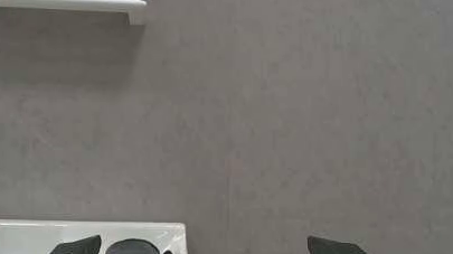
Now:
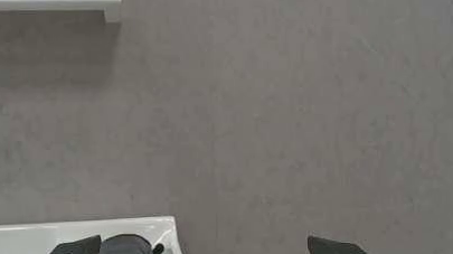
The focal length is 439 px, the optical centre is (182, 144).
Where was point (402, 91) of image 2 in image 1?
[427, 111]
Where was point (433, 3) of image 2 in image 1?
out of view
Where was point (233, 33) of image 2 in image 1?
[257, 42]
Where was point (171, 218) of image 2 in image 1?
[182, 226]
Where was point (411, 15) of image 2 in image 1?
[442, 34]
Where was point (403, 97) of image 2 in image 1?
[428, 118]
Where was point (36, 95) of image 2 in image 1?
[56, 93]
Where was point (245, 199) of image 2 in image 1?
[258, 211]
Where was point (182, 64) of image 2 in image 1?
[204, 70]
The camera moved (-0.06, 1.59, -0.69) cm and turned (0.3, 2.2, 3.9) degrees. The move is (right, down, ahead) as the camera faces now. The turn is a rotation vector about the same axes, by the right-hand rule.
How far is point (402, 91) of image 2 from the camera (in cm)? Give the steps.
Same point in image 1: (427, 111)
Lens distortion: small
Without the rotation = (427, 111) rotated by (-0.3, -2.2, -3.9) degrees = (403, 98)
Shift in y = 98 - 91 = 7 px, too small to triangulate
Depth by eye ≈ 87.5 cm
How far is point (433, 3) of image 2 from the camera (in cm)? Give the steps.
Same point in image 1: out of view, so can't triangulate
Depth by eye ≈ 87.3 cm
